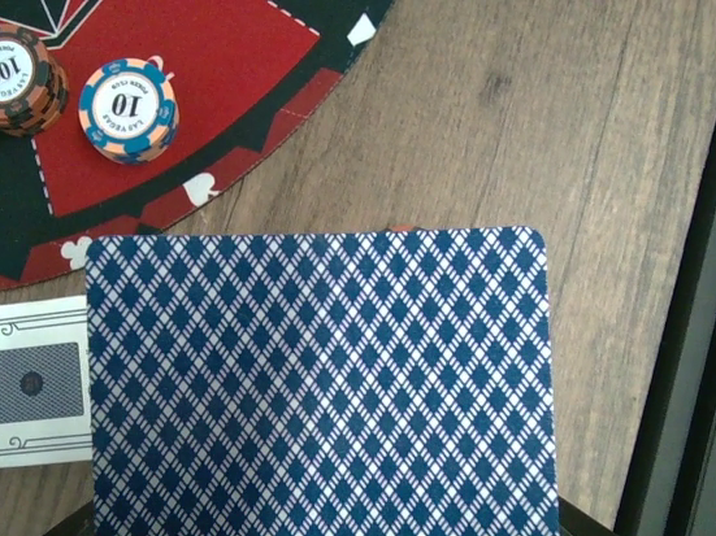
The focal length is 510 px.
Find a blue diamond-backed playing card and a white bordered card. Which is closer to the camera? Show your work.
Blue diamond-backed playing card: at (324, 408), depth ≈ 6.7 cm
White bordered card: at (21, 364), depth ≈ 19.8 cm
Depths: 6.7 < 19.8
Answer: blue diamond-backed playing card
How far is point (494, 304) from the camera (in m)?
0.07
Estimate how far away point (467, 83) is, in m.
0.21
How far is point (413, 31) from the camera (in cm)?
21.3
